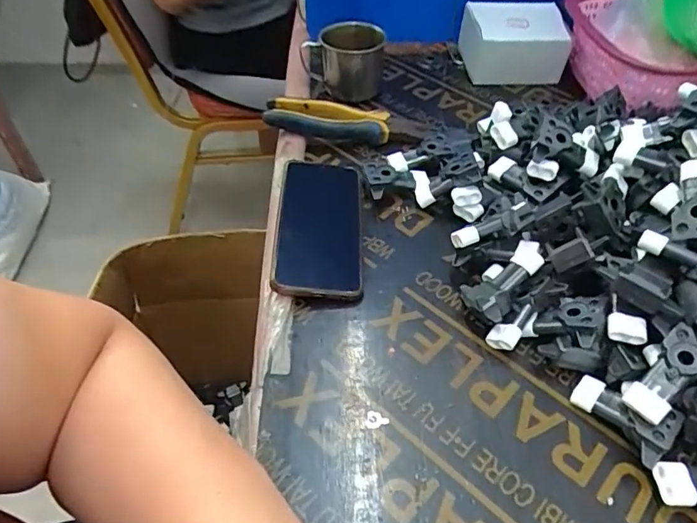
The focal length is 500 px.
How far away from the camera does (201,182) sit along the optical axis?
4.937ft

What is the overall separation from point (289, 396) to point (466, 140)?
13.26 inches

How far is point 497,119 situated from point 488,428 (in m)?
0.300

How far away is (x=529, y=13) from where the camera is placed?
2.157 ft

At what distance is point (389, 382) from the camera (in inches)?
14.58

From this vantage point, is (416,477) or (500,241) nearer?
(416,477)

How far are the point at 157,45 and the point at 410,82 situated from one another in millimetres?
640

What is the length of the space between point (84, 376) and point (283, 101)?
13.89 inches

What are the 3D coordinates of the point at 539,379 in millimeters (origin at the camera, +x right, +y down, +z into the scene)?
(145, 89, 373)

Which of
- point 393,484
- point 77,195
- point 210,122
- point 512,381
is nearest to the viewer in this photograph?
point 393,484

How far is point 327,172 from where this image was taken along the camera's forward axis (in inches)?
20.42

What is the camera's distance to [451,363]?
38.3 cm

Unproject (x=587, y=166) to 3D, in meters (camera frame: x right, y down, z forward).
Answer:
(0.217, -0.087, 0.455)

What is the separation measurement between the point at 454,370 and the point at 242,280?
18.89 inches

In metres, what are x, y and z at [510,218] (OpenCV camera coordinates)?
(0.132, -0.035, 0.408)

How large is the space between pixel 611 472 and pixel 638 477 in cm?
1.7

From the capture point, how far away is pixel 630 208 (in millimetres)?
424

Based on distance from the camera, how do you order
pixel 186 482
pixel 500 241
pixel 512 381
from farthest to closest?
pixel 500 241 > pixel 512 381 > pixel 186 482

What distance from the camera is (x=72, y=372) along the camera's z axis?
318 millimetres

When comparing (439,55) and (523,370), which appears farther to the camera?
(439,55)

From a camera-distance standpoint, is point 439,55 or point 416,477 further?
point 439,55

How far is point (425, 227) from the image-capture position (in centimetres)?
48.5

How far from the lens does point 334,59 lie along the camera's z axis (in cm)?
59.3
